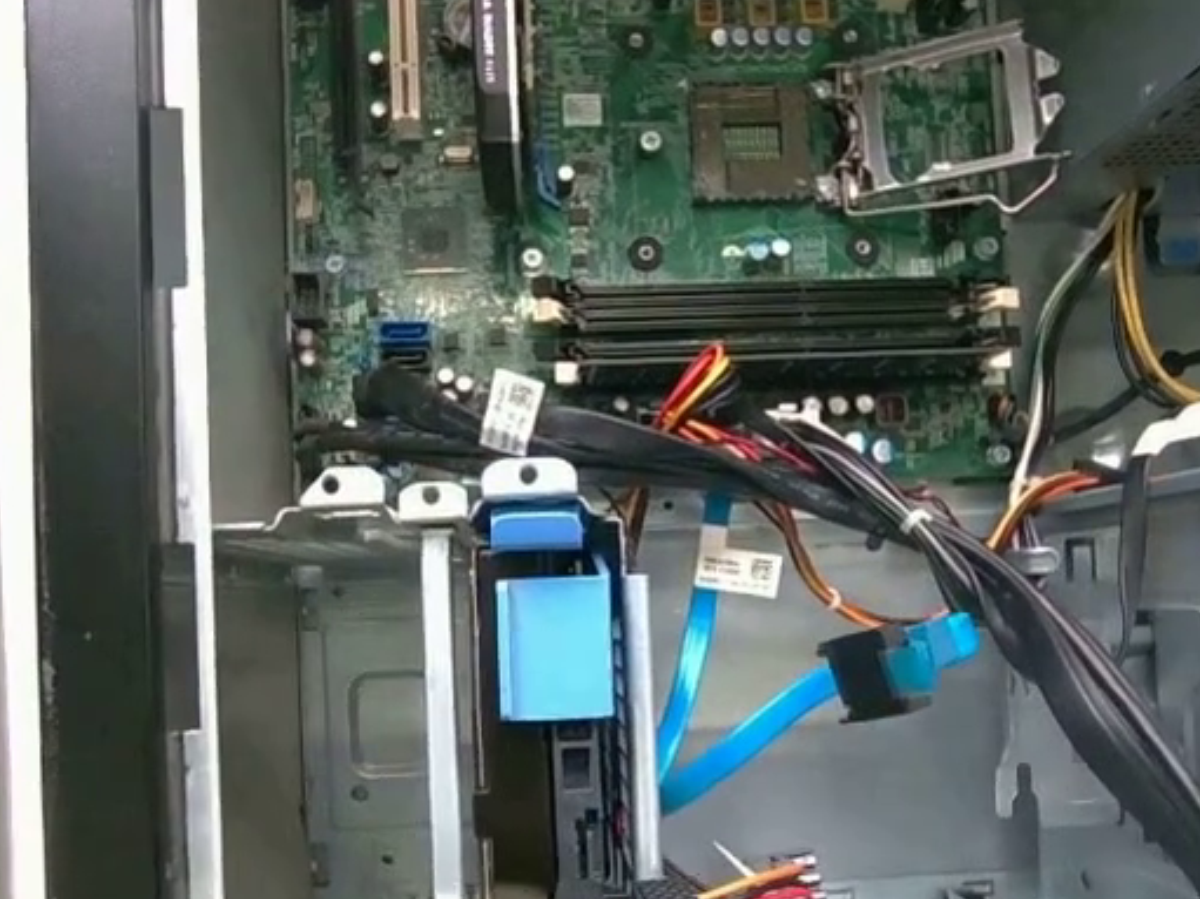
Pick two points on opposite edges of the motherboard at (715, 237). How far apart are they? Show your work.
Actual size ≈ 24.4 cm
Endpoints: (290, 237), (1001, 237)
Size in the image = 1001 - 290 = 711 px
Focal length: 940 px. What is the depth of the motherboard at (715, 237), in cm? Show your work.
Distance = focal length * actual size / size in the image = 940 * 24.4 / 711 = 32.3 cm
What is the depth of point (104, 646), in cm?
15.2
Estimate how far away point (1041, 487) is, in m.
0.295
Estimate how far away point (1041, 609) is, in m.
0.233
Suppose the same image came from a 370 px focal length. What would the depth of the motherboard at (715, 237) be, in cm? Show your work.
Distance = focal length * actual size / size in the image = 370 * 24.4 / 711 = 12.7 cm
